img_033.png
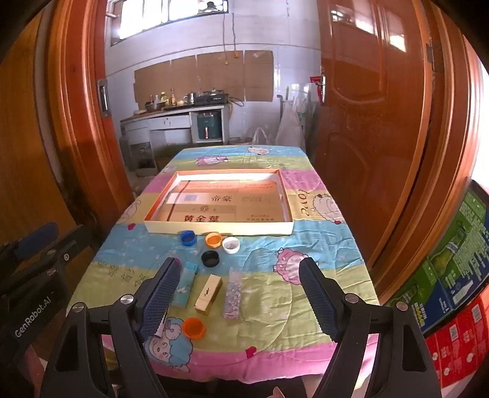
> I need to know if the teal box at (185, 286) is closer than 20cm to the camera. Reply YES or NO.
NO
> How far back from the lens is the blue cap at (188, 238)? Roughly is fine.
35cm
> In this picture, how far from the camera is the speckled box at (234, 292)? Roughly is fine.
24cm
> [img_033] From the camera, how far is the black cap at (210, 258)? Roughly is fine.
32cm
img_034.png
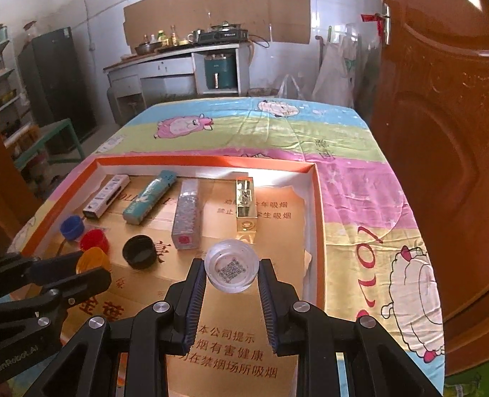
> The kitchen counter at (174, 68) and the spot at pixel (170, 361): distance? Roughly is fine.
173cm
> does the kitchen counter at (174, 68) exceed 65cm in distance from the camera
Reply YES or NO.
YES
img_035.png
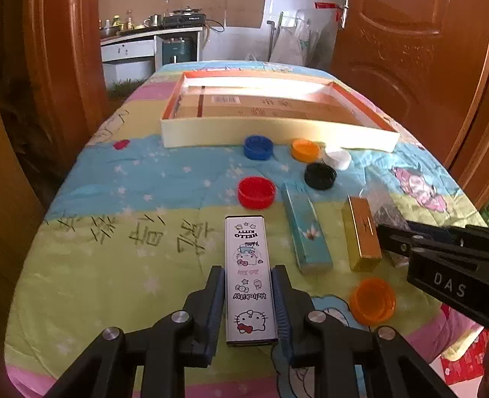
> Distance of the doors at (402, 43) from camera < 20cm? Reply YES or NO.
NO
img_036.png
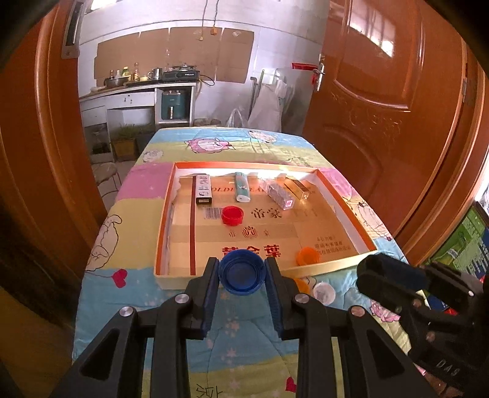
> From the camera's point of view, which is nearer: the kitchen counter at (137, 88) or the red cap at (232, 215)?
The red cap
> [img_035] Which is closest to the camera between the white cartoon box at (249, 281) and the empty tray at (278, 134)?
The white cartoon box
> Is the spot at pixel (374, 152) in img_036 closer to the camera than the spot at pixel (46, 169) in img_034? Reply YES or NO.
YES
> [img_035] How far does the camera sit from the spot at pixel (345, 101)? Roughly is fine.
38cm
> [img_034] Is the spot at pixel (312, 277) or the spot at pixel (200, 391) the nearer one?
The spot at pixel (200, 391)
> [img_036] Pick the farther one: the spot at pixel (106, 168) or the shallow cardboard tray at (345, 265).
The spot at pixel (106, 168)
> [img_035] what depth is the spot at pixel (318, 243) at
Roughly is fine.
15cm
